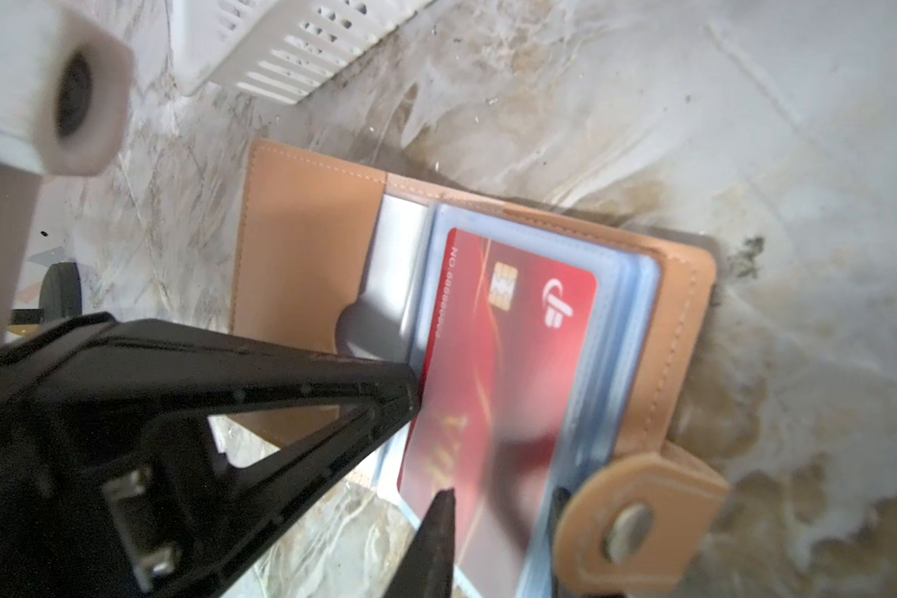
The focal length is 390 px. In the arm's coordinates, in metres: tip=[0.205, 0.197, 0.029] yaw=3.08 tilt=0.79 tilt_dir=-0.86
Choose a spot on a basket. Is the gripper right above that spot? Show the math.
Basket: at (325, 6)
Going straight down, the gripper lands at: (513, 506)
Error right in the image ≈ -0.058 m
Error up in the image ≈ 0.136 m
Image right, in the arm's axes = (cos(yaw), sin(yaw)) = (cos(3.08), sin(3.08)) = (-0.998, 0.062)
Image up, in the arm's axes = (-sin(yaw), cos(yaw)) = (-0.062, -0.998)
Move = error right × image right + error up × image up = -0.058 × (-0.998, 0.062) + 0.136 × (-0.062, -0.998) = (0.049, -0.139) m
Target = tip + move = (0.205, 0.197) + (0.049, -0.139) = (0.254, 0.058) m
Length of the move = √(0.049² + (-0.139)²) = 0.147 m
Lined up (within 0.02 m)? 0.147 ≥ 0.02, so no
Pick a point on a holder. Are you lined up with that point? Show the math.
Holder: at (301, 230)
Going straight down, the gripper lands at: (513, 506)
Error right in the image ≈ -0.086 m
Error up in the image ≈ 0.073 m
Image right, in the arm's axes = (cos(yaw), sin(yaw)) = (cos(3.08), sin(3.08)) = (-0.998, 0.062)
Image up, in the arm's axes = (-sin(yaw), cos(yaw)) = (-0.062, -0.998)
Move = error right × image right + error up × image up = -0.086 × (-0.998, 0.062) + 0.073 × (-0.062, -0.998) = (0.081, -0.078) m
Target = tip + move = (0.205, 0.197) + (0.081, -0.078) = (0.286, 0.119) m
Length of the move = √(0.081² + (-0.078)²) = 0.112 m
Lined up (within 0.02 m)? 0.112 ≥ 0.02, so no
